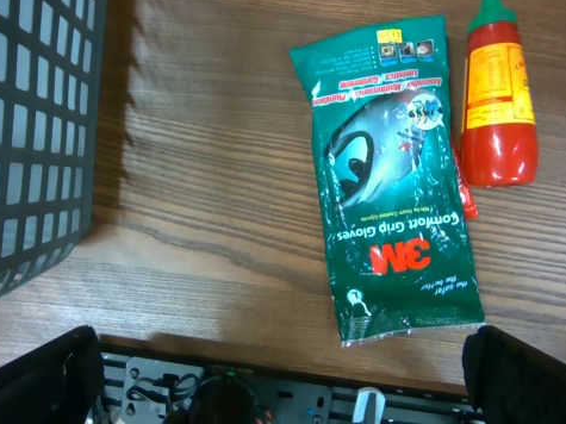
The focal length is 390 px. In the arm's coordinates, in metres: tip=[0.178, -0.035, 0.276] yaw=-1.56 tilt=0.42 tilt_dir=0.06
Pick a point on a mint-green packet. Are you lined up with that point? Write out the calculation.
Mint-green packet: pixel (374, 72)
Where the gripper would land: (294, 232)
Gap right in the image ≈ 0.069 m
Gap up in the image ≈ 0.147 m
Image right, in the arm's axes = (cos(yaw), sin(yaw)) = (cos(-1.56), sin(-1.56)) = (0.011, -1.000)
Image up, in the arm's axes = (-sin(yaw), cos(yaw)) = (1.000, 0.011)
Move = gap right · image right + gap up · image up = 0.069 · (0.011, -1.000) + 0.147 · (1.000, 0.011) = (0.148, -0.067) m
Goal = tip + move = (0.178, -0.035) + (0.148, -0.067) = (0.326, -0.102) m
Distance to move = √(0.148² + (-0.067)²) = 0.162 m
Lined up (within 0.02 m)? 0.162 ≥ 0.02, so no
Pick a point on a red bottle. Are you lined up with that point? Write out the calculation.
Red bottle: pixel (498, 136)
Where the gripper would land: (294, 232)
Gap right in the image ≈ 0.171 m
Gap up in the image ≈ 0.089 m
Image right, in the arm's axes = (cos(yaw), sin(yaw)) = (cos(-1.56), sin(-1.56)) = (0.011, -1.000)
Image up, in the arm's axes = (-sin(yaw), cos(yaw)) = (1.000, 0.011)
Move = gap right · image right + gap up · image up = 0.171 · (0.011, -1.000) + 0.089 · (1.000, 0.011) = (0.091, -0.170) m
Goal = tip + move = (0.178, -0.035) + (0.091, -0.170) = (0.269, -0.205) m
Distance to move = √(0.091² + (-0.170)²) = 0.193 m
Lined up (within 0.02 m)? 0.193 ≥ 0.02, so no
